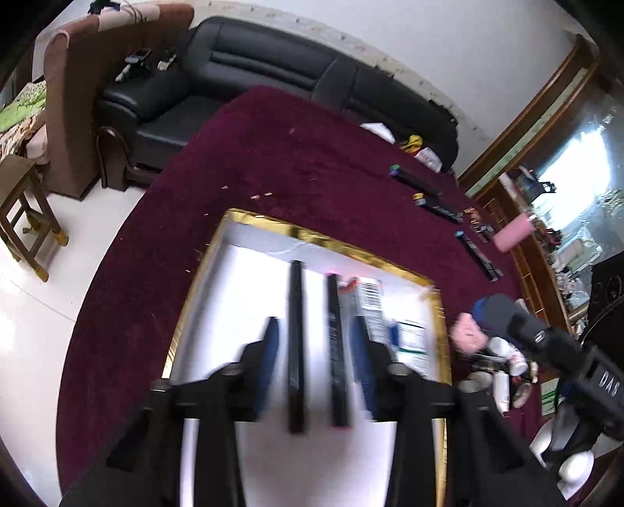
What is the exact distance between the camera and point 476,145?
1360 millimetres

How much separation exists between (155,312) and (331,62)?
53.02 inches

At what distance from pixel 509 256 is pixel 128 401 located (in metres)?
0.905

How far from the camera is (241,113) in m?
0.318

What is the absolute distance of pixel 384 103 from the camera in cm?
109.0

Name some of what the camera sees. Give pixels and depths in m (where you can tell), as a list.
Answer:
- pink plush toy [470,335]: 0.252 m
- gold-rimmed box [320,236]: 0.205 m
- pink-tipped marker [336,351]: 0.184 m
- wooden stool [14,177]
- black sofa [296,66]: 0.913 m

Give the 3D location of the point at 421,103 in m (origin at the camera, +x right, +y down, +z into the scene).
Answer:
(0.661, -0.975, 1.102)

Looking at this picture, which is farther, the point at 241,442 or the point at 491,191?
the point at 491,191

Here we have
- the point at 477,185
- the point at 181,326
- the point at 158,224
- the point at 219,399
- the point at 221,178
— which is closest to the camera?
the point at 219,399

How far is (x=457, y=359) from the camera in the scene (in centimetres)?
25.4

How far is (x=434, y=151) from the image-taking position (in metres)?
1.286

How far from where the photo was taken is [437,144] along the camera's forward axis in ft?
4.099

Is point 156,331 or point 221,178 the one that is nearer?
point 156,331

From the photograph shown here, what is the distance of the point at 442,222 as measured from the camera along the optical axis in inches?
16.73

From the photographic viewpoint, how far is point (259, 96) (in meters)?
0.378

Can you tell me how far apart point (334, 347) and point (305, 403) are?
5.3 cm

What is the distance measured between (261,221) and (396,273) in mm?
139

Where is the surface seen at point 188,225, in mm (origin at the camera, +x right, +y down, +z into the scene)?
(-110, -34, 191)
